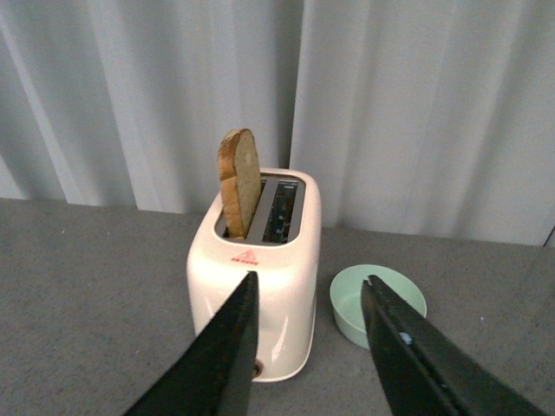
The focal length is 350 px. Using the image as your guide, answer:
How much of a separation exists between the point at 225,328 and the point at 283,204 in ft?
1.148

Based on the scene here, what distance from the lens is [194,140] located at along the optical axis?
610 millimetres

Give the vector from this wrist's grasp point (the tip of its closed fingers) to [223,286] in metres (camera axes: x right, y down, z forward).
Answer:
(-0.056, 0.044, 0.204)

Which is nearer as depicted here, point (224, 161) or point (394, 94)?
point (224, 161)

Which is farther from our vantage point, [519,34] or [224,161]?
[519,34]

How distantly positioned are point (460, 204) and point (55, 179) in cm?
76.7

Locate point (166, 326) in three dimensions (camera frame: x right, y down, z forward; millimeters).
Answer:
(-143, 147, 448)

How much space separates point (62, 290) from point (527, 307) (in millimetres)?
671

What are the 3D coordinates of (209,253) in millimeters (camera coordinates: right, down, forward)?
(-62, 37, 319)

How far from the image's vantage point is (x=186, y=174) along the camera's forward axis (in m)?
0.644

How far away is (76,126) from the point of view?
23.78 inches

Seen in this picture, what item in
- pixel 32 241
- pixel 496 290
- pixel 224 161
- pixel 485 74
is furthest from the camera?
pixel 32 241

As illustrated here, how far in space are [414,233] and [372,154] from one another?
0.186m

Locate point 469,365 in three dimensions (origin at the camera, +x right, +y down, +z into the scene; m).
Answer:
(0.037, 0.029, 0.065)

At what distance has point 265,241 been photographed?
0.361m

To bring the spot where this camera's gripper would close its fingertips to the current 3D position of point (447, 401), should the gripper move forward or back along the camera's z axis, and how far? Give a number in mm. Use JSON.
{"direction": "back", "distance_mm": 43}

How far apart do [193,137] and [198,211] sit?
0.155m

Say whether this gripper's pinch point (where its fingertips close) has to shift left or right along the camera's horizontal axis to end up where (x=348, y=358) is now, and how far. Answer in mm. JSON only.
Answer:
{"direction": "right", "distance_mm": 76}

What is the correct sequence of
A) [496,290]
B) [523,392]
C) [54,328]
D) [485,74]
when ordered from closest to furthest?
[523,392] < [54,328] < [485,74] < [496,290]

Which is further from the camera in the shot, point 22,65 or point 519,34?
point 22,65

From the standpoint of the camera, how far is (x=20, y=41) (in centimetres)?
50.8

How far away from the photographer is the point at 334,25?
46.0 cm

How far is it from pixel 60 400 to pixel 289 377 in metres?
0.245

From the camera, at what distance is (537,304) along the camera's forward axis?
0.497 m

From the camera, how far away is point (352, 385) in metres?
0.384

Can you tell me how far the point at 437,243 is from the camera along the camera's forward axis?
0.624m

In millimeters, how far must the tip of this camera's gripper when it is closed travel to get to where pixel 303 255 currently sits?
221
